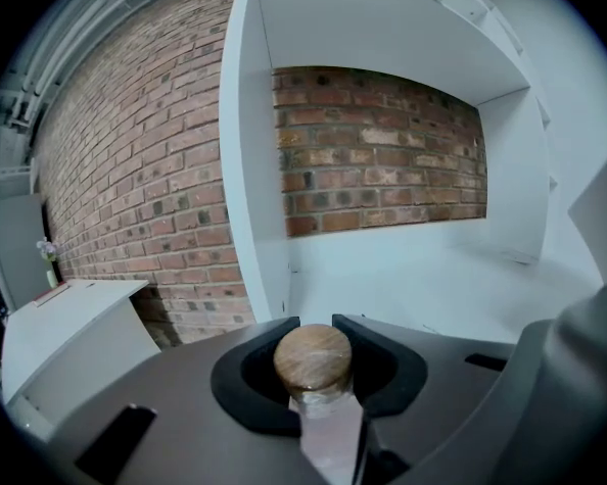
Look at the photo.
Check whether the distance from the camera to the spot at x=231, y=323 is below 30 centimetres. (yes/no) no
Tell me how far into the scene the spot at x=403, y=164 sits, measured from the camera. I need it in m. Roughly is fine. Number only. 0.38
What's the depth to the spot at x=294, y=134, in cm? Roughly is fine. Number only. 36
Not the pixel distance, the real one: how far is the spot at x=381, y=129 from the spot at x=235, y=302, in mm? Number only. 699
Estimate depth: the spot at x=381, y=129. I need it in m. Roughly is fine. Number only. 0.35
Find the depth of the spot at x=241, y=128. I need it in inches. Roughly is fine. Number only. 4
